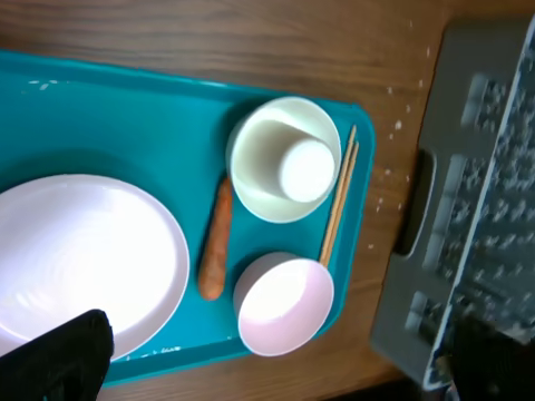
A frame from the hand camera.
Align with the plate near (69,248): left or right? Return JSON. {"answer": "left"}
Before approaching the tray near (31,116), how far must I move horizontally and vertically to be lined up (inches)? Return JSON. Use signs: + is right and up. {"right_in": -8, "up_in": 0}
The tray near (31,116) is how far from the camera (inches)? Return JSON. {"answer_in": 11}
Determine the axial distance between the fingertips and the plate near (69,248). I need it in inches. Return JSON. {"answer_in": 8}
